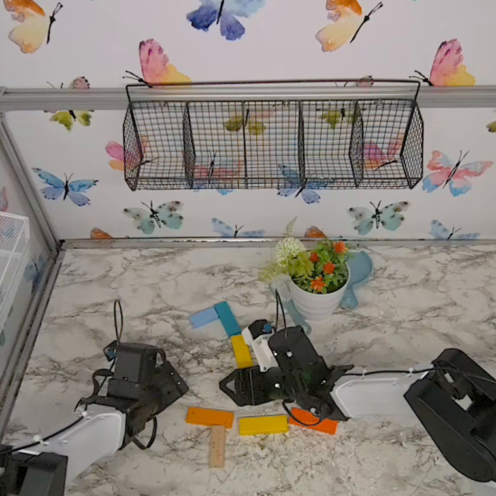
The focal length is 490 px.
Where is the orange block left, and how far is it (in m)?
(193, 415), 0.938 m
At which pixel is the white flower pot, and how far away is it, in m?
(319, 306), 1.036 m
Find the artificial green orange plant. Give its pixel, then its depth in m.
(323, 268), 0.984 m
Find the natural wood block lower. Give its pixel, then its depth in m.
(216, 456), 0.883 m
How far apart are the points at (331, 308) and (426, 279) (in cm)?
27.9
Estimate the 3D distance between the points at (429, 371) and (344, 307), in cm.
49.7
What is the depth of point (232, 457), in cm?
89.9
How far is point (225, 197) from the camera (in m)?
1.18
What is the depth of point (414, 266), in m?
1.20
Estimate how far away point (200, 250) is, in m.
1.24
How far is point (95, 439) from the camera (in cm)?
59.0
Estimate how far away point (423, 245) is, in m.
1.24
